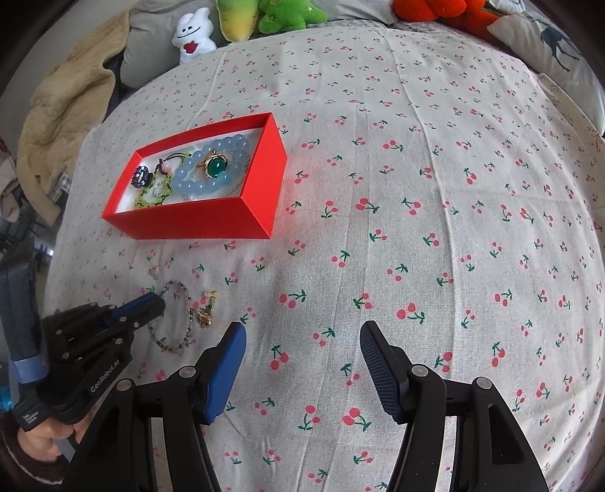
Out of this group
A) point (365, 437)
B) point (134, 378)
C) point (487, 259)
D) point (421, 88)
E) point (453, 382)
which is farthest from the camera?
point (421, 88)

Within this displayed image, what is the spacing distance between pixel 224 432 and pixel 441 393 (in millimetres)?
142

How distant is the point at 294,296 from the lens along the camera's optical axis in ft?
0.517

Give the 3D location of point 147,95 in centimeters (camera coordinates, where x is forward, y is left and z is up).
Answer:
(31.9, 34.3, 37.5)

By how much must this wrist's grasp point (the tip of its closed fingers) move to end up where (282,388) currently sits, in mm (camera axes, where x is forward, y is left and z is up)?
(7, 15, -43)

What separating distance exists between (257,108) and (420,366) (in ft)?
0.954

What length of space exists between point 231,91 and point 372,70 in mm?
213

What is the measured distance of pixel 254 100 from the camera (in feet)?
0.786

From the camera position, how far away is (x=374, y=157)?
186 millimetres

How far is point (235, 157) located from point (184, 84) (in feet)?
1.116

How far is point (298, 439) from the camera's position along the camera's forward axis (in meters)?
0.118

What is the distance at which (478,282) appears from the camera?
5.19 inches

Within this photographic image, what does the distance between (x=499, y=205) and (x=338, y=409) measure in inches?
8.10

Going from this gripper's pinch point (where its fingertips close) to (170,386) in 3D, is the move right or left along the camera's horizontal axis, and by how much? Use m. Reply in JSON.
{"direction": "left", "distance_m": 0.048}

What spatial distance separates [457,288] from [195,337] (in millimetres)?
199

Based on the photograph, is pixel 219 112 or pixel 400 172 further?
pixel 219 112

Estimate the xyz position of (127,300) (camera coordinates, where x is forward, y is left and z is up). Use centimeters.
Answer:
(19.3, 18.6, -3.6)

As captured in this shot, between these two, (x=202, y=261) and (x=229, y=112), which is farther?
(x=229, y=112)

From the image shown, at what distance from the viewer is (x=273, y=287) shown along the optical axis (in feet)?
0.540

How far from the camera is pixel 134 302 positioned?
0.523 feet

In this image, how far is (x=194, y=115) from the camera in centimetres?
27.0

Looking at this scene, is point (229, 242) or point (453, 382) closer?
point (453, 382)

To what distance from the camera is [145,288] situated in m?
0.193

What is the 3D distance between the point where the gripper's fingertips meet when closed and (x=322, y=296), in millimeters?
31

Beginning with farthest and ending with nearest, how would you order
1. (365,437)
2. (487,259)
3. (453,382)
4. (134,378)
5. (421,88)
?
(421,88), (134,378), (487,259), (365,437), (453,382)

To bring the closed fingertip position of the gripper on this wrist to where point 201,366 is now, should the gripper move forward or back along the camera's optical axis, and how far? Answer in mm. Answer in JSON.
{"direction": "back", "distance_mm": 51}

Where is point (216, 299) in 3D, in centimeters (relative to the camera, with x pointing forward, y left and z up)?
(17.4, 6.8, -2.6)
